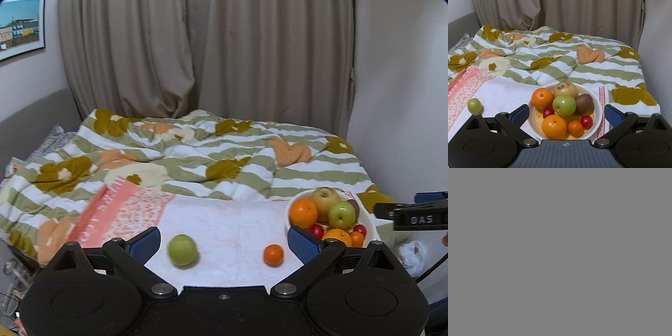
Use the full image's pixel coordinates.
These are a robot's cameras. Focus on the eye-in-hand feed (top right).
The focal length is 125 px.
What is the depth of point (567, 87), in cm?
32.8
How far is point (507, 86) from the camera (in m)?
0.423
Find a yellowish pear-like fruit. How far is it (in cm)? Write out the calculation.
Location: (566, 89)
Endpoints: (554, 89), (578, 90)
Size in pixels = √((578 − 554)² + (90 − 89)²) = 24 px
Physical size ≈ 6.5 cm
Depth = focal length × physical size ÷ size in pixels = 125 × 6.5 ÷ 24 = 33.9 cm
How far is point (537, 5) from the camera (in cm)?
114.9
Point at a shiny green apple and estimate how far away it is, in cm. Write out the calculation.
Location: (564, 105)
Endpoints: (554, 98), (574, 111)
Size in pixels = √((574 − 554)² + (111 − 98)²) = 24 px
Physical size ≈ 5.5 cm
Depth = focal length × physical size ÷ size in pixels = 125 × 5.5 ÷ 24 = 28.6 cm
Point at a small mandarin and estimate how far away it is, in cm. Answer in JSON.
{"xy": [575, 128], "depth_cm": 26.6}
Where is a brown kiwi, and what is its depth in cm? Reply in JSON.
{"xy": [584, 103], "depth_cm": 30.8}
